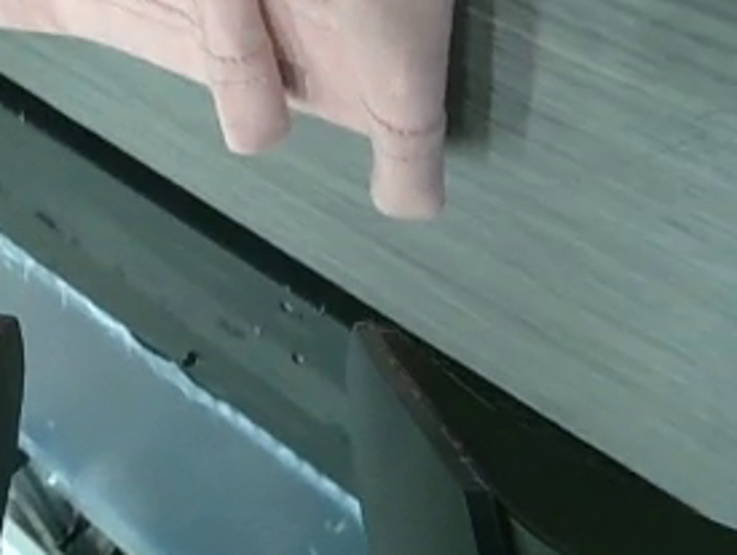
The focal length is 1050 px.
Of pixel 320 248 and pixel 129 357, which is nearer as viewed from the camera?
pixel 320 248

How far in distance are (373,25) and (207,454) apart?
0.338 meters

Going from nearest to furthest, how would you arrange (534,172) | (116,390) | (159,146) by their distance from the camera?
(534,172) → (159,146) → (116,390)

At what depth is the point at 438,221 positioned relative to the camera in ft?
0.793

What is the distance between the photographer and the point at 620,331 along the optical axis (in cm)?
22.9

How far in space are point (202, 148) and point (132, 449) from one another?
12.77 inches

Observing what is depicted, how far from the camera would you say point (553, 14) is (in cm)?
17.8

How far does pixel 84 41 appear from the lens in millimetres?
291

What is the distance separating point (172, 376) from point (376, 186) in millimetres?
250

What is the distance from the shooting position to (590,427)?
0.263 metres

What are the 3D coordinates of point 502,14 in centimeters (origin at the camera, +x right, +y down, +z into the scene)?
(2.3, -4.6, 18.5)

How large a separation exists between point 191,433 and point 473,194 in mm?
283

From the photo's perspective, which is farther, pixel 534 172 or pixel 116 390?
pixel 116 390

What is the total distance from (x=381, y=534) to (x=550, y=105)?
95mm

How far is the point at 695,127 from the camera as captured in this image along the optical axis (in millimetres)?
177

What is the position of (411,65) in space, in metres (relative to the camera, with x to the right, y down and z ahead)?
(0.007, -0.036, 0.179)

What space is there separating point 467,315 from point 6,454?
0.486ft

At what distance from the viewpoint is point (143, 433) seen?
1.764ft

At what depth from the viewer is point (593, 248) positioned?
21.4 centimetres

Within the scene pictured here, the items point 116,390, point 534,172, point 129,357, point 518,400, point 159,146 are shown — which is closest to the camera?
point 534,172

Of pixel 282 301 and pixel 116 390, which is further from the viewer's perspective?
pixel 116 390

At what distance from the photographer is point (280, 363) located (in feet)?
1.161

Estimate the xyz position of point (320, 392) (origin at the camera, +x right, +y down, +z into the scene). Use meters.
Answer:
(-0.017, 0.037, 0.349)
